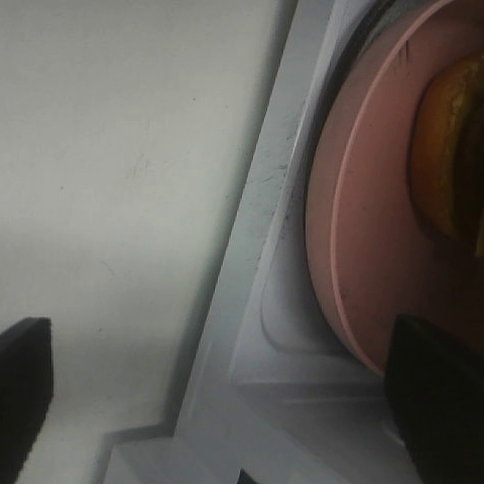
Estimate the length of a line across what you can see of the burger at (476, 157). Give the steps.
Physical size: about 10.6 cm
Opposite edges: (476, 52), (476, 255)
Apparent size = 255 - 52 = 203 px
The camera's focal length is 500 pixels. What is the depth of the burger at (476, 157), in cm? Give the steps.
Depth = focal length * physical size / apparent size = 500 * 10.6 / 203 = 26.1 cm
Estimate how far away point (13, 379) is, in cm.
9.8
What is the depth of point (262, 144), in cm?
25.2
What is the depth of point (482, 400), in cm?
8.4
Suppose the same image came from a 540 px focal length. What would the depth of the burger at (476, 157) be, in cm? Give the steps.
Depth = focal length * physical size / apparent size = 540 * 10.6 / 203 = 28.2 cm
